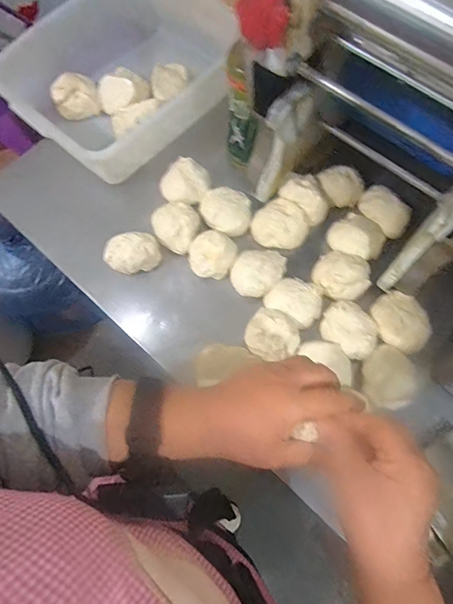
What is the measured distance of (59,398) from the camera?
292mm

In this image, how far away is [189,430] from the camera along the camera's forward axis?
30.3 cm

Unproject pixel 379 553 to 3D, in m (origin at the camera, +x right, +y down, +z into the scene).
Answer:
(0.102, 0.168, 0.256)

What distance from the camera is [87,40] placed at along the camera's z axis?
0.649 meters

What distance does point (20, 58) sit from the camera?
58.0cm

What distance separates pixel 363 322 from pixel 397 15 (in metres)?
0.327

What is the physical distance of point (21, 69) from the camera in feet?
1.940

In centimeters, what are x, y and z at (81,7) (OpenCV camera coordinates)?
(-23.3, -47.0, 61.4)

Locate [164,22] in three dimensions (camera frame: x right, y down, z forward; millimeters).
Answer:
(-112, -508, 698)

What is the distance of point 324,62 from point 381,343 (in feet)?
1.141

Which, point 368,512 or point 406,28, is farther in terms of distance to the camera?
point 406,28

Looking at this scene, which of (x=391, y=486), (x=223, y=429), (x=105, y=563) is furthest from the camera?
(x=223, y=429)

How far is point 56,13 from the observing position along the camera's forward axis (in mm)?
601

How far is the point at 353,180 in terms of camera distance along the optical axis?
567 millimetres

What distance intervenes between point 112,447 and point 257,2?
0.352 meters

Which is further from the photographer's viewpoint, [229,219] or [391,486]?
[229,219]

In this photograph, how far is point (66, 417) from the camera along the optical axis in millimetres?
290

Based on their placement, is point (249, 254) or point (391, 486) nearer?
point (391, 486)

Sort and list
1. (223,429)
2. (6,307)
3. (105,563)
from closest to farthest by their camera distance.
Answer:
(105,563), (223,429), (6,307)

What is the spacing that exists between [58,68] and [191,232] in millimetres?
377

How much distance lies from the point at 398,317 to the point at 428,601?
0.313m

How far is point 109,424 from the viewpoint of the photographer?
0.298 m

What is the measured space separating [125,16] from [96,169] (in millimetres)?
334
